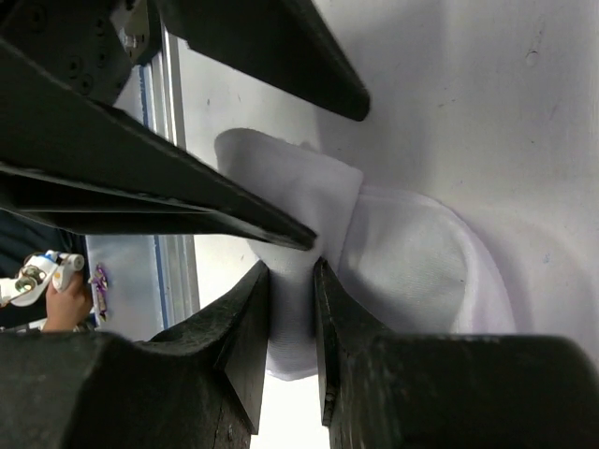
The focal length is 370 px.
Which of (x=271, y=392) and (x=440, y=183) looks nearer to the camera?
(x=440, y=183)

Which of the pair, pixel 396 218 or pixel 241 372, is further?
pixel 396 218

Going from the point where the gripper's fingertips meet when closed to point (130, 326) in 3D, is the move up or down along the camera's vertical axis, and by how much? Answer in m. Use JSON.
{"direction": "down", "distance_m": 0.119}

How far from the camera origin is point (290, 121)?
0.174 meters

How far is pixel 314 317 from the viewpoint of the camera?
5.43 inches

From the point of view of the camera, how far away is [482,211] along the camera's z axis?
10.7 centimetres

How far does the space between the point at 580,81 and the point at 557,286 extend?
0.050 metres

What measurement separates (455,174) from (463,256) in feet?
0.083

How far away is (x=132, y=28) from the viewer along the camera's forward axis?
1.025 ft

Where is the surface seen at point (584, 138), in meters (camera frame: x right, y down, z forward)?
(0.066, -0.020, 0.086)

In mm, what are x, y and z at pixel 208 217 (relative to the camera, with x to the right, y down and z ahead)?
(-29, -2, 109)

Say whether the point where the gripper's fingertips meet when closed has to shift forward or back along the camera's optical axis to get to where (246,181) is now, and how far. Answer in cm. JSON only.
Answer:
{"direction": "back", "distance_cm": 2.2}

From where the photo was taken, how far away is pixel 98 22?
10.3 centimetres

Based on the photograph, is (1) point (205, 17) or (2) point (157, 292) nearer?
(1) point (205, 17)

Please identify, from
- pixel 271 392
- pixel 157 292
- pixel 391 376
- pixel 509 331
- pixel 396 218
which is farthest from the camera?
pixel 157 292

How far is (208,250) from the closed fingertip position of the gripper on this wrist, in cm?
13.5

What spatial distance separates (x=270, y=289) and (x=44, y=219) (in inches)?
2.68

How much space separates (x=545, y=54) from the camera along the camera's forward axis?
9.1 cm

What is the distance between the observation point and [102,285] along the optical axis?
59.4 centimetres

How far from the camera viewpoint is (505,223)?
0.102 m

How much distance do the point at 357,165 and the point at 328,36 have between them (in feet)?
0.164

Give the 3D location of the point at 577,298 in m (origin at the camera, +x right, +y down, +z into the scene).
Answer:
(0.067, 0.019, 0.091)

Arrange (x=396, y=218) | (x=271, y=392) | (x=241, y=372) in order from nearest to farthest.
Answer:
(x=241, y=372) < (x=396, y=218) < (x=271, y=392)

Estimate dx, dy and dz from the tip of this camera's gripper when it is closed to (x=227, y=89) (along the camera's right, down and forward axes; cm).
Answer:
(-4.2, -9.8, 6.9)

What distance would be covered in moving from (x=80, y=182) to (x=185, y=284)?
0.255 metres

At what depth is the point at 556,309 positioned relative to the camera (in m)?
0.095
